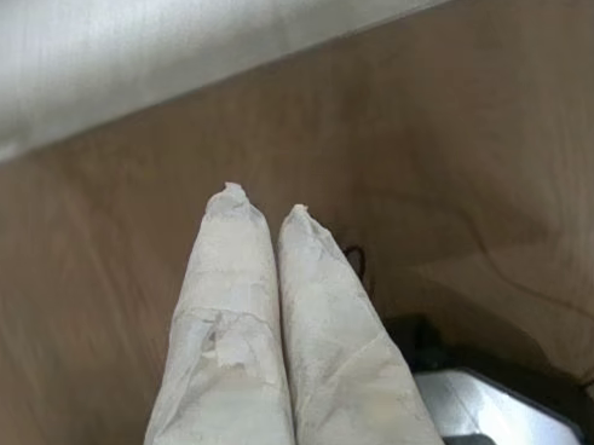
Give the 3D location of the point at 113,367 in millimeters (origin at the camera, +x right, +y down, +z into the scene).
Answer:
(-278, 218, 1145)

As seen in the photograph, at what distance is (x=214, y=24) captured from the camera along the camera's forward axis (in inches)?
11.73

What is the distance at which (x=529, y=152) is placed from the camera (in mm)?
908

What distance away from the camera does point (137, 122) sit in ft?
3.378

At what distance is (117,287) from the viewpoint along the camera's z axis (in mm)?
1113

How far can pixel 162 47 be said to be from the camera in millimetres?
309

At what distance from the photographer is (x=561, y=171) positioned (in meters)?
0.899

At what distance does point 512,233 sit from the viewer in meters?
0.939

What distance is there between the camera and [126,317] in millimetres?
1114

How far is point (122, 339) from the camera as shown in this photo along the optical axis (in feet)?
3.689
